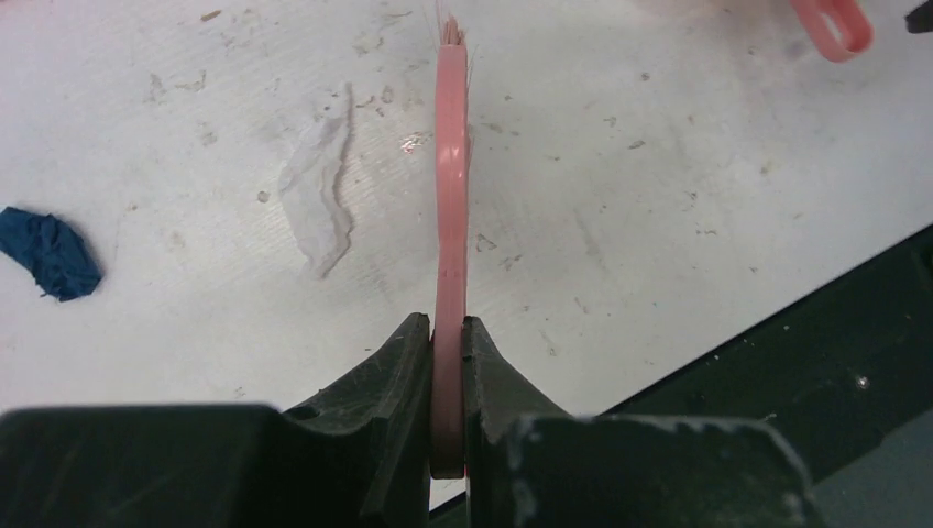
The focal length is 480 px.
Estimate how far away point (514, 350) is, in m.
0.326
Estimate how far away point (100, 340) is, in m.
0.295
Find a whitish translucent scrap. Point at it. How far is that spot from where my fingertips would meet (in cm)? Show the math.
Where the fingertips would meet: pixel (447, 324), depth: about 14.9 cm
Whitish translucent scrap: pixel (319, 219), depth: about 30.2 cm
Ahead = object depth - fingertip depth = 30.2 - 14.9 = 15.3 cm
Right of the fingertips: about -8.6 cm
Down from the fingertips: about -4.9 cm
Total distance = sqrt(ahead^2 + right^2 + down^2) = sqrt(15.3^2 + (-8.6)^2 + (-4.9)^2) = 18.2 cm
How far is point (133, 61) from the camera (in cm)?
28.0
